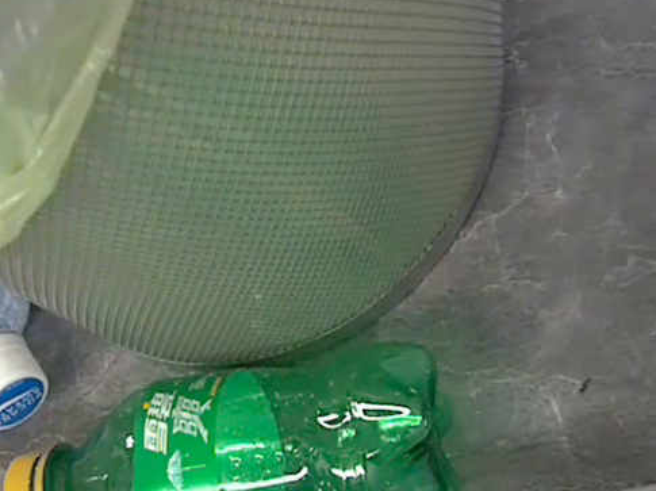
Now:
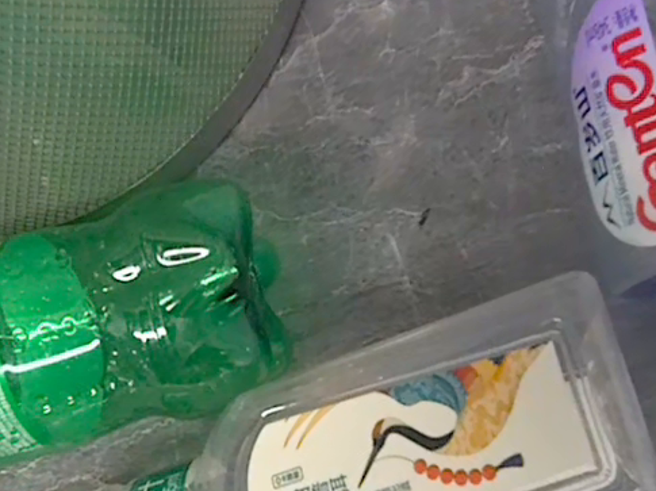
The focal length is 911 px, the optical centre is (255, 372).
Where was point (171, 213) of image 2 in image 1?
[372, 372]
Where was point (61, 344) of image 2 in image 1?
[267, 471]
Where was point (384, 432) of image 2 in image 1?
out of view
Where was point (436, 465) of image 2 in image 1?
out of view
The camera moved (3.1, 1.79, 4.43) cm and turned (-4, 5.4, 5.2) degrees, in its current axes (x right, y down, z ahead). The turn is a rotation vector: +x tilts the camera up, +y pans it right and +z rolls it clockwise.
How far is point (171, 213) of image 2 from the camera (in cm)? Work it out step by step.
Same point in image 1: (372, 372)
Lens distortion: small, but non-square pixels can throw off triangulation
Depth ≈ 24.7 cm
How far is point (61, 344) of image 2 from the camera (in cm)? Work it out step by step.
Same point in image 1: (267, 471)
Lens distortion: small
Without the rotation = (267, 471) rotated by (4, -5.4, -5.2) degrees = (187, 410)
Disparity in x = 187 - 61 = 126 px
Pixels from centre = 187 - 255 = -68 px
Depth = (focal length × move right - pixels from centre × move ahead) / disparity = (911 × 3.1 - (-68) × 4.43) / 126 = (2824.1 - (-301.24)) / 126 = 3125.34 / 126 = 24.8 cm
